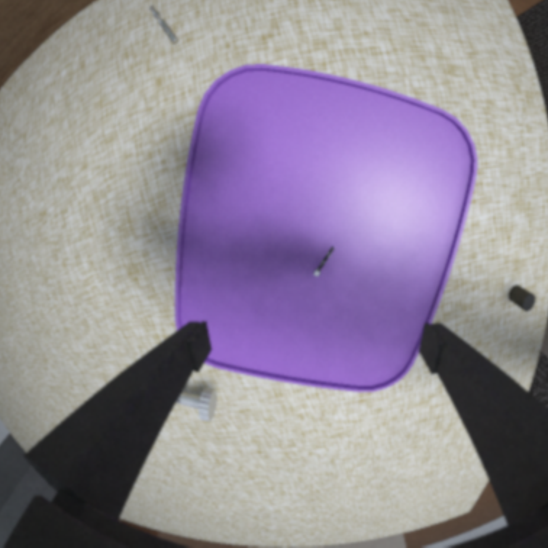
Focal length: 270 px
Operator: The bolt @ column 202, row 402 or the drill bit: which one is nearer the fingertips?
Robot: The bolt.
Operator: After going 200mm forward, am I still short of the tray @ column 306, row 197?
Robot: Nope.
Operator: Depth to pixel column 168, row 79, please.
Robot: Around 179mm.
Operator: Gripper fingertips — closer to the cap or the bolt @ column 324, row 261?
Robot: The bolt.
Operator: State the lateral offset of pixel column 168, row 79 with respect to the gripper tips.
Robot: Left: 132mm.
